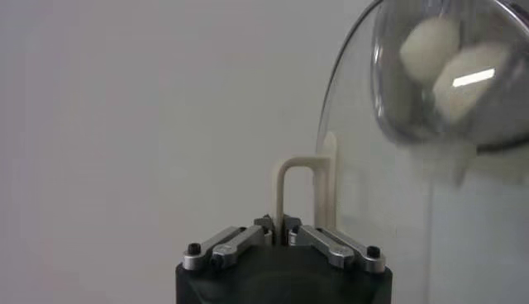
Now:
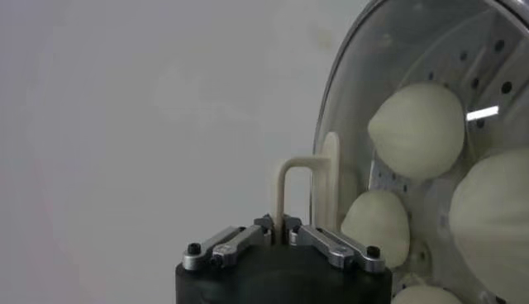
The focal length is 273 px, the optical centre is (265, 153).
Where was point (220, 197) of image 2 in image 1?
[277, 83]
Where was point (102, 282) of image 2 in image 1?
[180, 151]
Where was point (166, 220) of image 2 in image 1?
[231, 102]
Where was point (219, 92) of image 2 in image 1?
out of view
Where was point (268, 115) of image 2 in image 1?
[320, 12]
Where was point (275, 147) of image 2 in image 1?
[326, 40]
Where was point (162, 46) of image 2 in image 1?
out of view
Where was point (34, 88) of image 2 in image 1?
out of view
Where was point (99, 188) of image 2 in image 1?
[175, 75]
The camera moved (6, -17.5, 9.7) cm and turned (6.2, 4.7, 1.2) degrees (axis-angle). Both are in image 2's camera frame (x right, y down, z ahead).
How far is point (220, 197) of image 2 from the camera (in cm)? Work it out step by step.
Match in image 1: (277, 83)
Lens distortion: small
Corrected for the turn = (277, 83) rotated by (-6.2, -4.7, -1.2) degrees = (253, 114)
Parallax in y = 114 - 197 = -83 px
Pixels from centre = 114 - 153 = -39 px
Depth = (focal length * move down - pixels from centre * move ahead) / parallax = (273 * (-17.5) - (-39) * 9.7) / (-83) = (-4777.5 - (-378.3)) / (-83) = -4399.2 / (-83) = 53.0 cm
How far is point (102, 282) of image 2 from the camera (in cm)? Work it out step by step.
Match in image 1: (180, 151)
Lens distortion: small
Corrected for the turn = (180, 151) rotated by (-6.2, -4.7, -1.2) degrees = (154, 183)
Parallax in y = 183 - 282 = -99 px
Pixels from centre = 183 - 153 = 30 px
Depth = (focal length * move down - pixels from centre * move ahead) / parallax = (273 * (-17.5) - 30 * 9.7) / (-99) = (-4777.5 - 291) / (-99) = -5068.5 / (-99) = 51.2 cm
